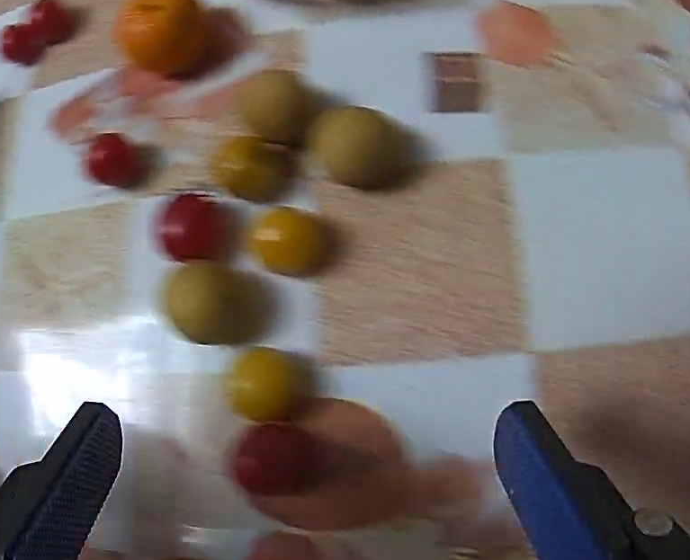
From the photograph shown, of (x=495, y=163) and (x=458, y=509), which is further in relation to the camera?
(x=495, y=163)

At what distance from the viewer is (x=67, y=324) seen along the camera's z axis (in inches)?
7.24

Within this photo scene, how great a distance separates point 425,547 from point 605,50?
180 mm

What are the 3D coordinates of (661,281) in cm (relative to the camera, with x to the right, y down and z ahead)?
(10.1, 0.1, 15.6)

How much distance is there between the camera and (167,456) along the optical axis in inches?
6.60

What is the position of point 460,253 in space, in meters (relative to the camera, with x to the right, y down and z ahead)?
(0.036, -0.008, 0.168)

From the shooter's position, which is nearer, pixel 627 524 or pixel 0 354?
pixel 627 524

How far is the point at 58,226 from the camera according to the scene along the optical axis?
19.4cm

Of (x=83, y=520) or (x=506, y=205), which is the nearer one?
(x=83, y=520)

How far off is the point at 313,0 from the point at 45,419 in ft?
0.63

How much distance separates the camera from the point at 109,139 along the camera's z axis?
0.18 metres

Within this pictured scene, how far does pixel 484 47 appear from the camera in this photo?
18.3 centimetres

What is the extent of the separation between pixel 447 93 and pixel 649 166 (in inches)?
2.94

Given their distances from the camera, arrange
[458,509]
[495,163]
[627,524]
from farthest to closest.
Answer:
[495,163] → [458,509] → [627,524]

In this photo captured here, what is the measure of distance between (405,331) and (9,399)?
151mm

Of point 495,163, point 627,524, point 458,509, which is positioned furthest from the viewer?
point 495,163

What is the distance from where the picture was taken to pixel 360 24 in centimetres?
19.3

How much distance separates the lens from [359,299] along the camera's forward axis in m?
0.17

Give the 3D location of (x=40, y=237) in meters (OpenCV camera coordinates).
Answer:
(-0.120, -0.016, 0.195)

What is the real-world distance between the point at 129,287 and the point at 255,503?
0.09m

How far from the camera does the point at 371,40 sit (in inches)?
7.49

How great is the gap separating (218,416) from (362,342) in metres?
0.05

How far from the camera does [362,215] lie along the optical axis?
0.577 ft
